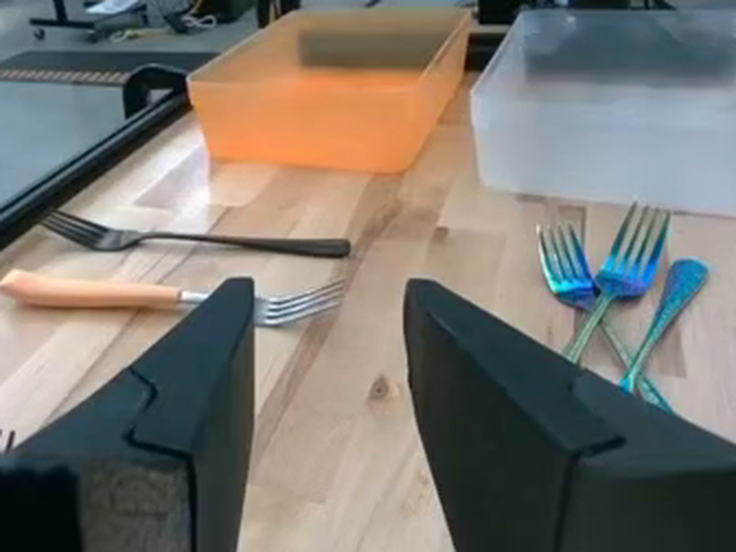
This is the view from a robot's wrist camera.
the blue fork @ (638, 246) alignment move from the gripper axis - right: 20.1 centimeters, then down: 11.6 centimeters
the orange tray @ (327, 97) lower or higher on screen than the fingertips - higher
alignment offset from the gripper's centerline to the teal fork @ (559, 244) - right: 16.1 centimeters, then down: 12.0 centimeters
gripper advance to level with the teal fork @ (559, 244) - 28.3 centimeters
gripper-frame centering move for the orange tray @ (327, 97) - right: 3.2 centimeters, then down: 6.1 centimeters
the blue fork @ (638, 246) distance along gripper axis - 27.2 centimeters
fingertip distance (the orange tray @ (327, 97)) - 41.1 centimeters
